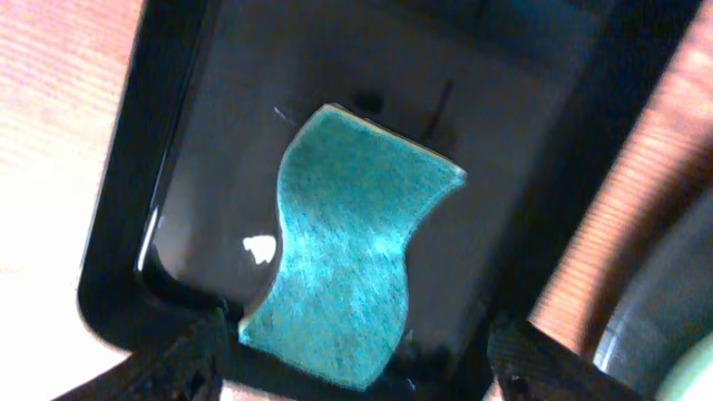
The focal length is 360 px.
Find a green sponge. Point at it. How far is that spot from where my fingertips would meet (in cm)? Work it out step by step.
Where the fingertips would meet: pixel (355, 329), depth ≈ 9.5 cm
Green sponge: pixel (362, 182), depth ≈ 14.9 cm
Forward = object depth − fingertip depth = 14.9 − 9.5 = 5.4 cm
Right of the fingertips ≈ 0.2 cm
Down from the fingertips ≈ -4.2 cm
Total distance = √(forward² + right² + down²) = √(5.4² + 0.2² + (-4.2)²) = 6.8 cm
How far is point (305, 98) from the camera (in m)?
0.170
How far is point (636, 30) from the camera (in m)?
0.156
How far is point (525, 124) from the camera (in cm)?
17.6
